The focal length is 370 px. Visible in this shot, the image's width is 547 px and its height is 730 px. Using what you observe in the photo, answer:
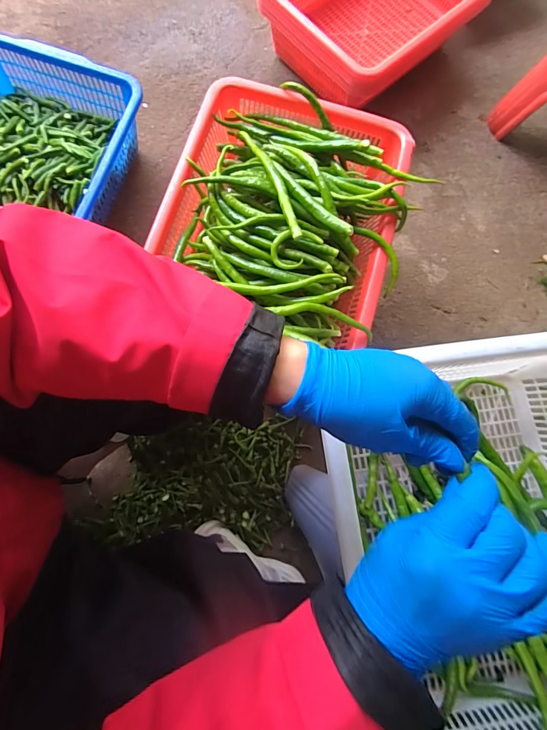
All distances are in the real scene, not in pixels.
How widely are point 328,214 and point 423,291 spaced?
411 mm

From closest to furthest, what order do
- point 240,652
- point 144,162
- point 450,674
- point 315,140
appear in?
point 240,652
point 450,674
point 315,140
point 144,162

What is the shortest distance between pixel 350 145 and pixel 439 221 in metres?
0.41

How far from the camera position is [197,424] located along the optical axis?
0.75 metres

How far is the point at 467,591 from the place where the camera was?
219 mm

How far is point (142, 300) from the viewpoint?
0.23m

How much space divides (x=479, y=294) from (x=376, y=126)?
450 millimetres

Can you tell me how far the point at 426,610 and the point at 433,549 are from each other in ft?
0.10

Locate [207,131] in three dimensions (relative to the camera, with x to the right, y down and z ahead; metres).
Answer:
(-0.110, -0.386, 0.556)

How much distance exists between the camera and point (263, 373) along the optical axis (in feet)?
0.71

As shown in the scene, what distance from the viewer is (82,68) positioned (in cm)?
63.5

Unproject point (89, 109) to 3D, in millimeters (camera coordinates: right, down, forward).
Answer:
(-409, -571, 726)

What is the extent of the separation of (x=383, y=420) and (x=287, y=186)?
1.414 feet

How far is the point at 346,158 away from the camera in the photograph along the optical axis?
0.57m

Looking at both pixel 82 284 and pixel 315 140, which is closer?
pixel 82 284

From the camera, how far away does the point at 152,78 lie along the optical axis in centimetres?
81.2

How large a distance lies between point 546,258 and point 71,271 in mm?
1011

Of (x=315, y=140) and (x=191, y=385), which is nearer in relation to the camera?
(x=191, y=385)

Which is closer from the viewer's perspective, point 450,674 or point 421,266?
point 450,674

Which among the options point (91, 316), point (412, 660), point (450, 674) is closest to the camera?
point (91, 316)

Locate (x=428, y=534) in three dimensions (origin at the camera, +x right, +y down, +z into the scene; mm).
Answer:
(85, 90, 232)

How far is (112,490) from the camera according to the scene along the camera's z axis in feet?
2.42

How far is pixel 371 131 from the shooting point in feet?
1.94
